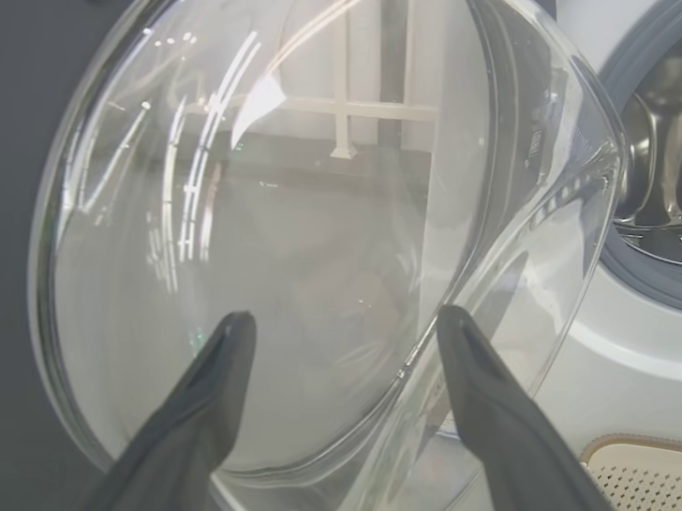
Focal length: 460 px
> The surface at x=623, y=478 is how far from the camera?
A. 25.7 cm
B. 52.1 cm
B
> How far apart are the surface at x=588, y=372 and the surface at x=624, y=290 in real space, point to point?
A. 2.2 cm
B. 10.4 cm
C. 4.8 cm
B
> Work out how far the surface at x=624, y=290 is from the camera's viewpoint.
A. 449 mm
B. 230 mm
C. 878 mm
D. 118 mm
A
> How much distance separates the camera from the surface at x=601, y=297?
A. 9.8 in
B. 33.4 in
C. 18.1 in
C
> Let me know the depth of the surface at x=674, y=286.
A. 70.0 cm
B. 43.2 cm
B
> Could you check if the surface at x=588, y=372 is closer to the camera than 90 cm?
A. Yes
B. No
A
